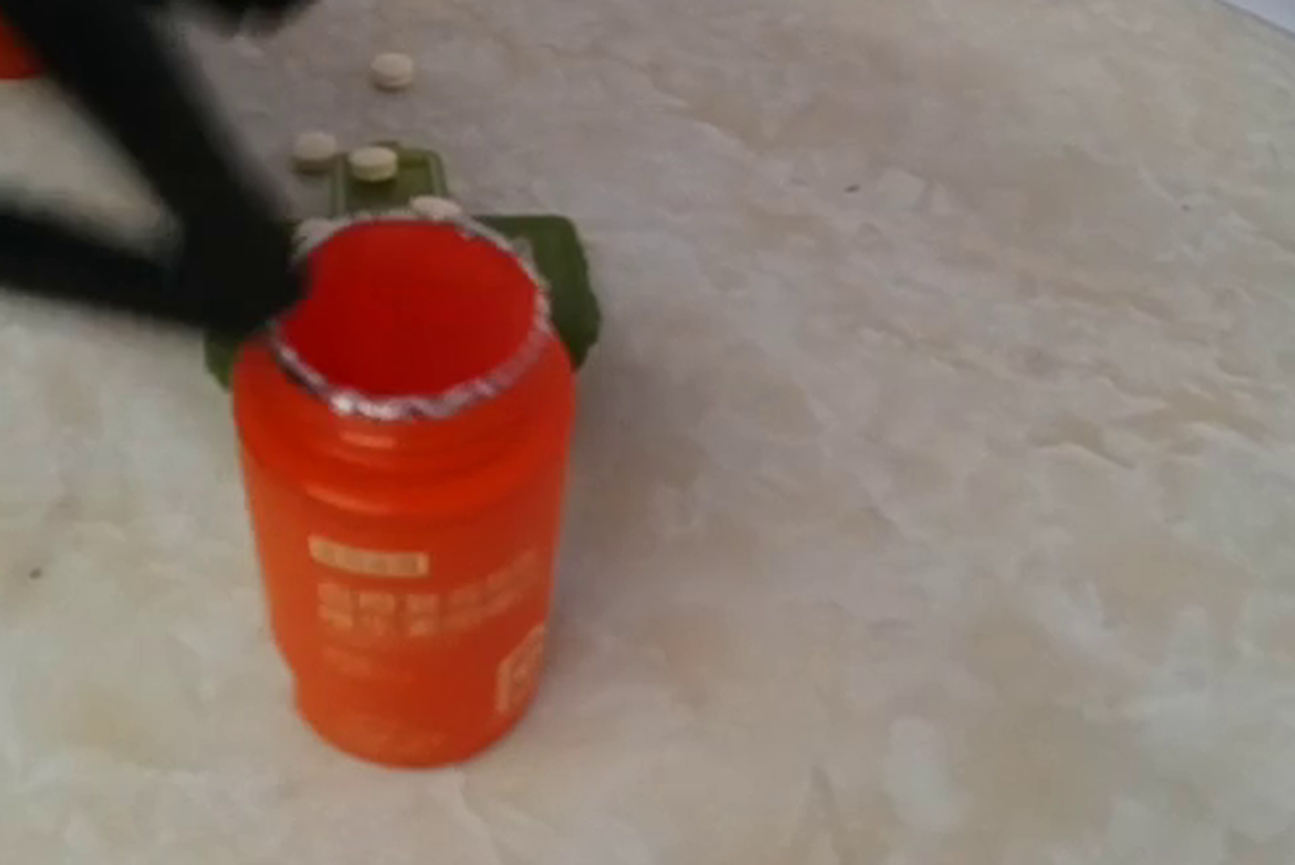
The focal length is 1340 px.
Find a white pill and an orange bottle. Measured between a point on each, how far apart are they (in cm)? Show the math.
White pill: at (390, 72), depth ≈ 38.9 cm
Orange bottle: at (408, 400), depth ≈ 18.3 cm
Offset across the image ≈ 9.4 cm
Depth offset = 38.9 − 18.3 = 20.6 cm
Total distance = √(offset across the image² + depth offset²) = √(9.4² + 20.6²) = 22.6 cm
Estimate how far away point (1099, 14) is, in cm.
49.5
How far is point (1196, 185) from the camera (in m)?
0.428
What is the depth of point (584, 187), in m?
0.374
